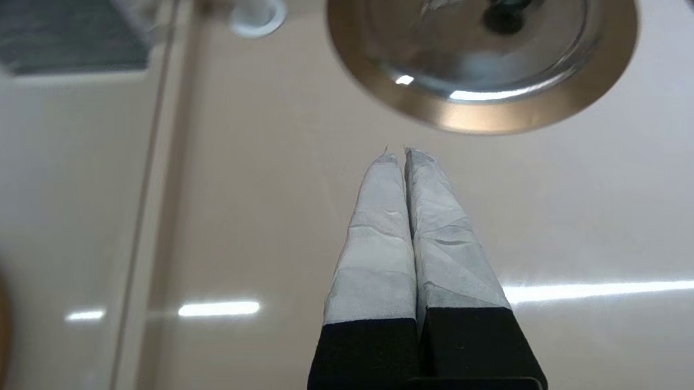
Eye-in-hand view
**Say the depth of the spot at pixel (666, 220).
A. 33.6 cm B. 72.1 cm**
A.

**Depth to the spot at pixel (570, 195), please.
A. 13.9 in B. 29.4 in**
A.

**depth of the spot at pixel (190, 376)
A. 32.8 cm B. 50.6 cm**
A.

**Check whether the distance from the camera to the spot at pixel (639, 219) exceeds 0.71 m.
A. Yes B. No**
B.

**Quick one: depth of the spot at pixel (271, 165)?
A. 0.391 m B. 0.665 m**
A.

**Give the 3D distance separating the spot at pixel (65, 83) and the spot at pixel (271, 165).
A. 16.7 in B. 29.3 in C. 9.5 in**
C.

